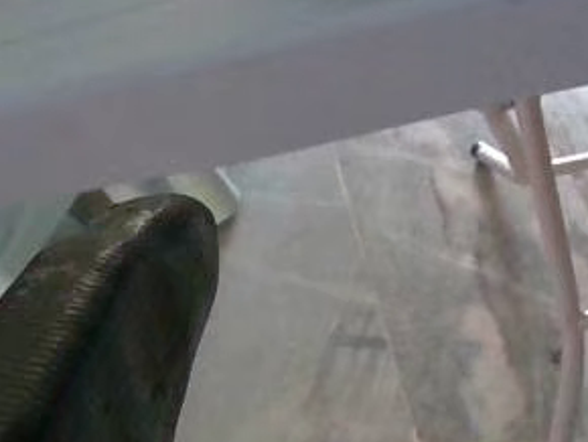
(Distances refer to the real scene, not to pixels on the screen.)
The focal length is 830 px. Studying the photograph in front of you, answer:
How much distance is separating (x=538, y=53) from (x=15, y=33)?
19.0cm

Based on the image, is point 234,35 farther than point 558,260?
No

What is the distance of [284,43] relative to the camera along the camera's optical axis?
0.237m

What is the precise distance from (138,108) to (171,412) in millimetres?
184

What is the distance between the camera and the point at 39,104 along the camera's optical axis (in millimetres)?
273

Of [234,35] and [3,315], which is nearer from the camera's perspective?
[3,315]

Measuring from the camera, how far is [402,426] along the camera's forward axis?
1.017 meters

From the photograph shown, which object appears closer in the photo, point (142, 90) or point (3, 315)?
point (3, 315)

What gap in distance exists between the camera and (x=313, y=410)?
109.1 centimetres

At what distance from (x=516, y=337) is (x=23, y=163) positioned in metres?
0.838

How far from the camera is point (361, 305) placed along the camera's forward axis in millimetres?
1166

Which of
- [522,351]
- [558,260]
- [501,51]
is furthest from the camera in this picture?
[522,351]

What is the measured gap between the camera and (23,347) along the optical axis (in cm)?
6.9

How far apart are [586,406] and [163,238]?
3.048 feet

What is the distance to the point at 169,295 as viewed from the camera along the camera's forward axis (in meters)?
0.089

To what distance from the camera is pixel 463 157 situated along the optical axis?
4.140 ft

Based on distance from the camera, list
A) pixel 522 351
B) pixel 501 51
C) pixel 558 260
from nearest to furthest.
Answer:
pixel 501 51 → pixel 558 260 → pixel 522 351

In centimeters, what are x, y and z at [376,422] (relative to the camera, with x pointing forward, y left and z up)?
(103.8, -10.3, -25.1)

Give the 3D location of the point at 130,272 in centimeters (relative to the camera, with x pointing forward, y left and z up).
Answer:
(8.0, 1.5, -0.5)

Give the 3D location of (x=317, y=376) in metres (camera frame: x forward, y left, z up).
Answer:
(1.123, -0.032, -0.207)

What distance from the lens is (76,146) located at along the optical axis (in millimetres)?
279

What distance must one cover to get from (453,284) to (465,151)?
250 millimetres
